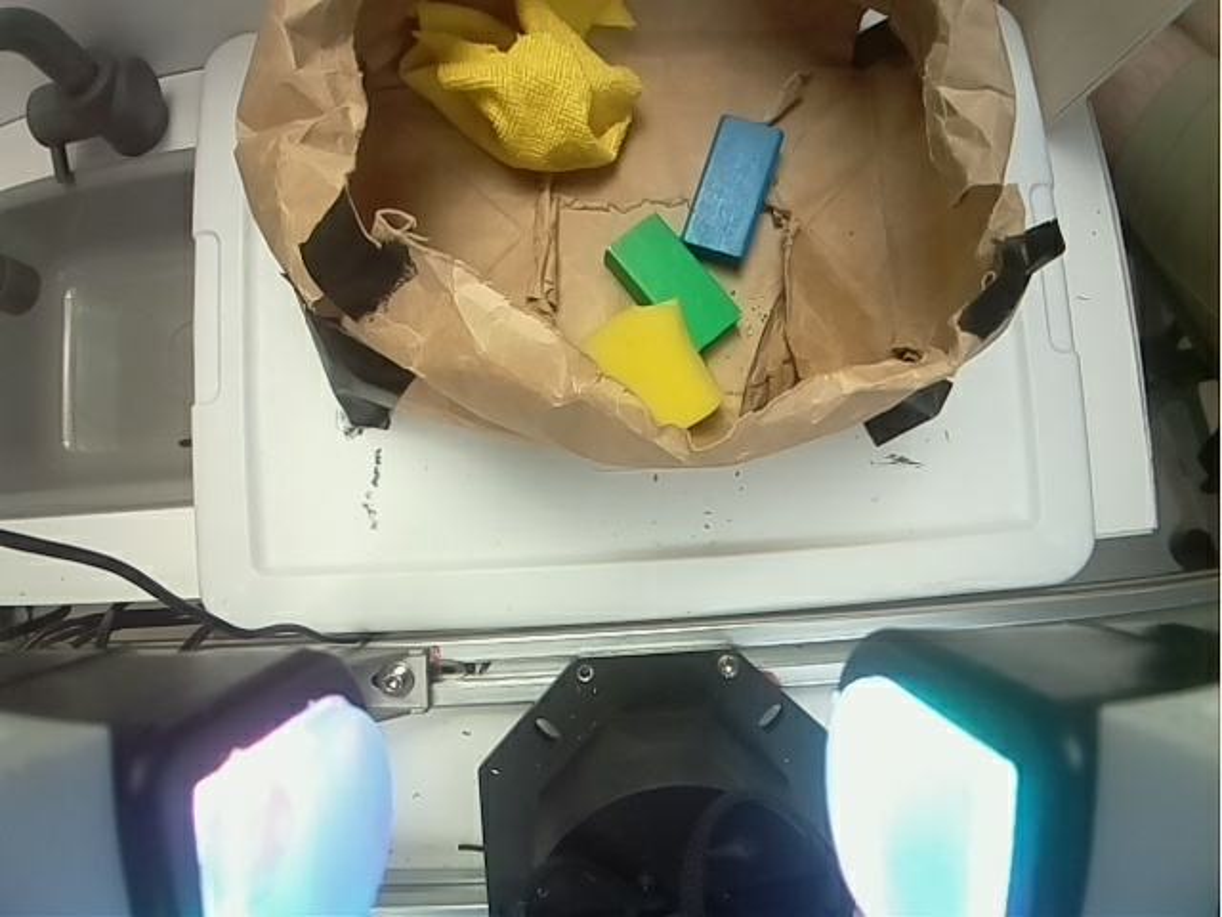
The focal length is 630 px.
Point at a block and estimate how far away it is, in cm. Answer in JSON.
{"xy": [673, 276], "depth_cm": 27.7}
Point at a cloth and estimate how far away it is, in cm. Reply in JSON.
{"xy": [520, 79], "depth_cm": 24.4}
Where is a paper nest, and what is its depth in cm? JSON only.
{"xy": [480, 354], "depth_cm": 17.9}
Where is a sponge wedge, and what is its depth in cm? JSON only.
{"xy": [655, 362], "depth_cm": 25.7}
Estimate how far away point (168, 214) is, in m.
0.31
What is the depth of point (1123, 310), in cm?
29.2
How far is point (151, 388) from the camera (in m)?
0.30
